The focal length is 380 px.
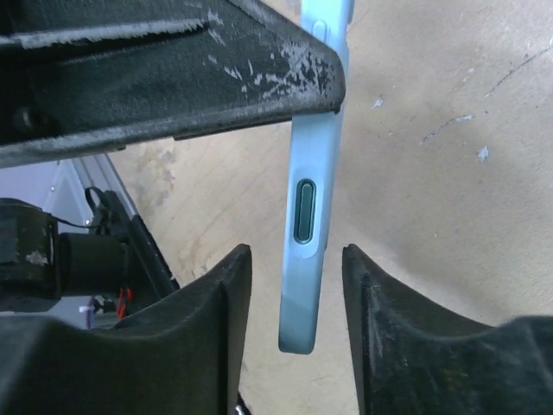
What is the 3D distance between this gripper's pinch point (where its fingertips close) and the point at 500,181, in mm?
104

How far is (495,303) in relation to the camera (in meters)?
0.166

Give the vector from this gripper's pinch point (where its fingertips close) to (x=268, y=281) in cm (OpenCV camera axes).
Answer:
(-1.4, 3.5, 12.1)

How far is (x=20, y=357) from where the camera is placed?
3.3 centimetres

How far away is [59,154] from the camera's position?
86 millimetres

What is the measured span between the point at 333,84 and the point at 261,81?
1.7 cm

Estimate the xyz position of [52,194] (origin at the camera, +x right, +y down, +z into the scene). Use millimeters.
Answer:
(-363, -20, 629)

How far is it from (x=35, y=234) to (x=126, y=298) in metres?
0.108

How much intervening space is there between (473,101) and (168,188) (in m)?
0.291

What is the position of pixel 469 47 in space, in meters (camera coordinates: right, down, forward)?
(0.100, -0.083, 0.188)

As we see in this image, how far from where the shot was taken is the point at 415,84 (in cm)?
20.7

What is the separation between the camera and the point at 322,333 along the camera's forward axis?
0.759ft

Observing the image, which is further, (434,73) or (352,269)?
(434,73)

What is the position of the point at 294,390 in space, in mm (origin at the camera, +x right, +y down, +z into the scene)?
(12, 119, 242)

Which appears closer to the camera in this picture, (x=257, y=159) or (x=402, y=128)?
(x=402, y=128)

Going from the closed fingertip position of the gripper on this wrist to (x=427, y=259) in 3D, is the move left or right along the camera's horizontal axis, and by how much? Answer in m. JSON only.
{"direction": "right", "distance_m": 0.071}

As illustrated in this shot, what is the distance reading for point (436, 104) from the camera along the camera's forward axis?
0.647 ft

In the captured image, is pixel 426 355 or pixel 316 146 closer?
pixel 426 355

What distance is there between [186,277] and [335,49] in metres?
0.288

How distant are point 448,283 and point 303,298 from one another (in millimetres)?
106

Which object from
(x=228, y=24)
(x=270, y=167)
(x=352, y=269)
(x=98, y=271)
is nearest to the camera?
(x=228, y=24)

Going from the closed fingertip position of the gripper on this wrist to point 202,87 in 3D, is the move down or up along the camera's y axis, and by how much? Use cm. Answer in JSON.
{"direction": "up", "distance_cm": 4.6}

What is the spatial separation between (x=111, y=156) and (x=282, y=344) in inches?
17.50

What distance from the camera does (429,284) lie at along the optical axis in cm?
18.8

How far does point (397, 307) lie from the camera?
0.271 ft

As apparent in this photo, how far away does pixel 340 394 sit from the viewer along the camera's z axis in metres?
0.218

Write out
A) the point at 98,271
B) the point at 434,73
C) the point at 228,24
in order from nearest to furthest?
the point at 228,24 → the point at 434,73 → the point at 98,271
